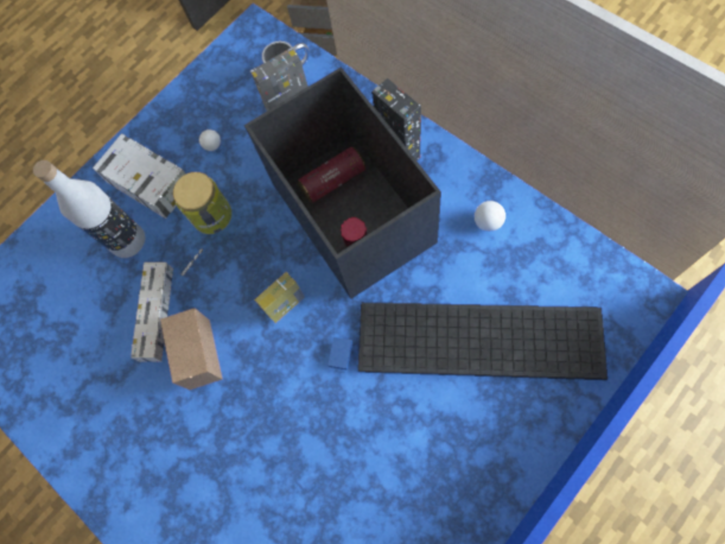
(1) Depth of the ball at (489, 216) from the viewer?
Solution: 44.8 inches
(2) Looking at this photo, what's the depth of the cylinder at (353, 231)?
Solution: 45.6 inches
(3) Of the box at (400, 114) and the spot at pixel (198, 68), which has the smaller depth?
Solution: the box at (400, 114)
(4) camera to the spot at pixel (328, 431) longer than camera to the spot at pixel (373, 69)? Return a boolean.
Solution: false
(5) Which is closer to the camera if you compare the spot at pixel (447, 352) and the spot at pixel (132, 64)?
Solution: the spot at pixel (447, 352)
